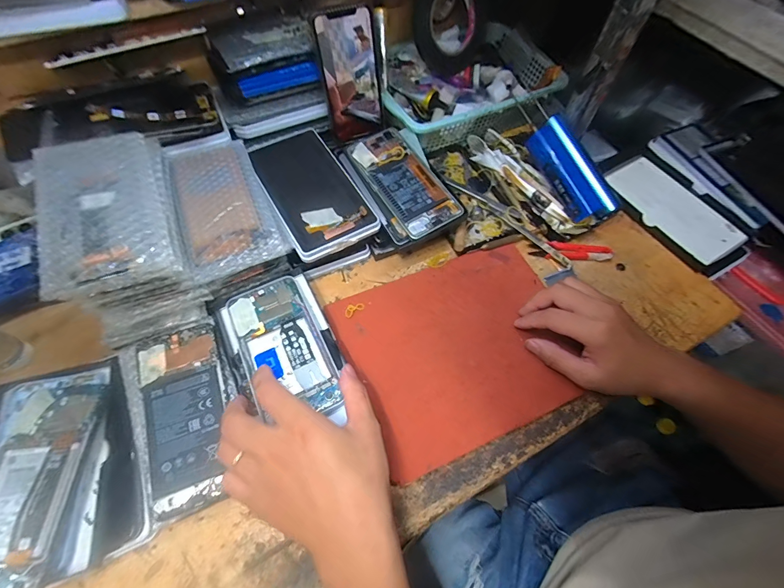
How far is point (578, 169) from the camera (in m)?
0.457
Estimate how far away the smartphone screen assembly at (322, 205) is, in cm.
43.8
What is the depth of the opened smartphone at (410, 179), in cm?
44.4
